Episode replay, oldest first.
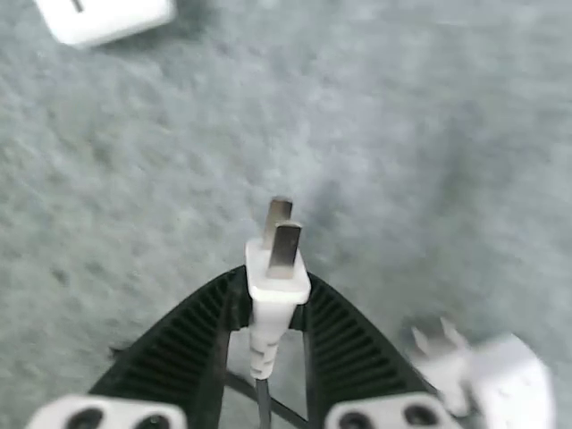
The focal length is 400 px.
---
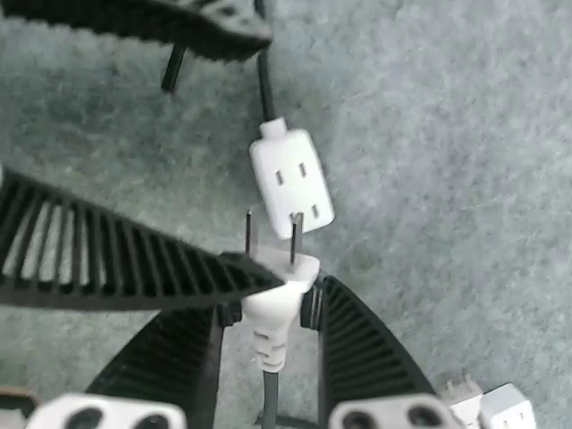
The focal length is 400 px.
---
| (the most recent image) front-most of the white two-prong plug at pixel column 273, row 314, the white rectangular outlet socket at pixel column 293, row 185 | the white two-prong plug |
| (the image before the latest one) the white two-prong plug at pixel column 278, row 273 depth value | 0.11 m |
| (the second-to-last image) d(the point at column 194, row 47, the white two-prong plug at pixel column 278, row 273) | 0.07 m |
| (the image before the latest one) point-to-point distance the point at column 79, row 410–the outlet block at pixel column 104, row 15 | 0.09 m |
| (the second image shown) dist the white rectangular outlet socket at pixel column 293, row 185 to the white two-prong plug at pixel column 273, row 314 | 0.09 m |
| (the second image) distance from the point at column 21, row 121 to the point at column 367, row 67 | 0.17 m |
